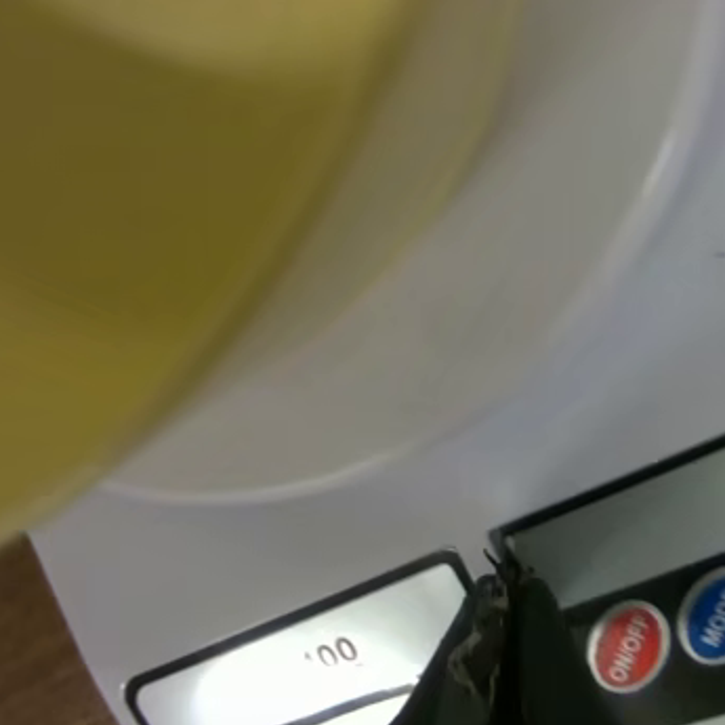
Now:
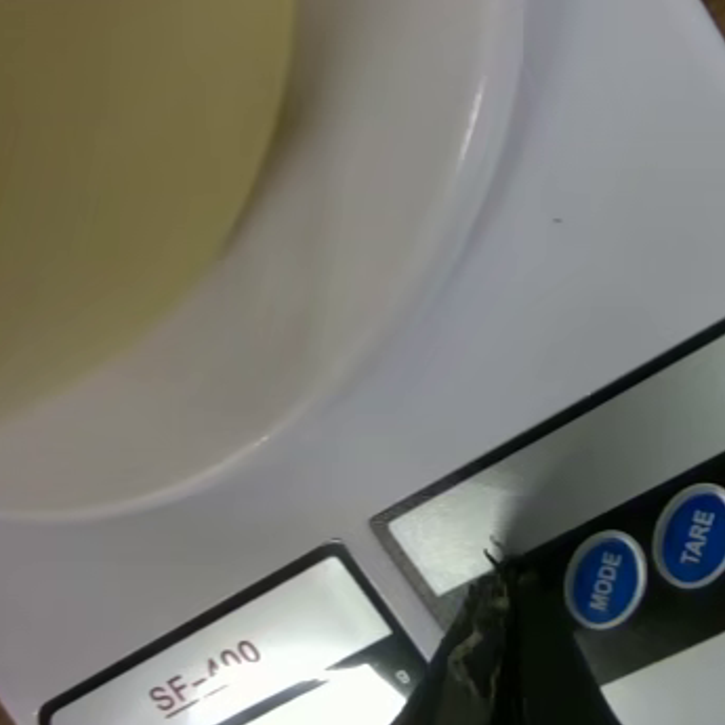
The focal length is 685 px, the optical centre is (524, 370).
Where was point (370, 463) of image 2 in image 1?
[497, 475]
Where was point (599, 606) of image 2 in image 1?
[712, 641]
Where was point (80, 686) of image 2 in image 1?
[174, 663]
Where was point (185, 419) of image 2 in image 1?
[330, 415]
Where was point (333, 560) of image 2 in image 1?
[445, 567]
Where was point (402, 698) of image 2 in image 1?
hidden
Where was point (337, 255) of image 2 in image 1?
[508, 269]
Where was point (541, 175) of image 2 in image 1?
[708, 207]
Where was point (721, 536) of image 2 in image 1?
out of view
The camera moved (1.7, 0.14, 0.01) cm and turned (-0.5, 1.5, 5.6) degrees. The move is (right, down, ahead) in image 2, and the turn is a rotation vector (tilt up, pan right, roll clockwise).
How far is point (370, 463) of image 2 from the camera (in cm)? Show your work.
In image 1: (497, 475)
Lens distortion: small
Corrected for the turn = (497, 475) rotated by (0.5, -1.5, -5.6) degrees = (489, 472)
Disparity in x = 489 − 370 = 119 px
Pixels from centre = 489 − 524 = -35 px
Depth = (focal length × move right − pixels from centre × move ahead) ÷ disparity = (685 × 1.7 − (-35) × 0.01) ÷ 119 = (1164.5 − (-0.35)) ÷ 119 = 1164.85 ÷ 119 = 9.8 cm
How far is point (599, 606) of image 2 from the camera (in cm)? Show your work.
In image 1: (712, 641)
Lens distortion: small
Corrected for the turn = (712, 641) rotated by (0.5, -1.5, -5.6) degrees = (717, 614)
Disparity in x = 717 − 599 = 118 px
Pixels from centre = 717 − 524 = 193 px
Depth = (focal length × move right − pixels from centre × move ahead) ÷ disparity = (685 × 1.7 − 193 × 0.01) ÷ 118 = (1164.5 − 1.93) ÷ 118 = 1162.57 ÷ 118 = 9.9 cm
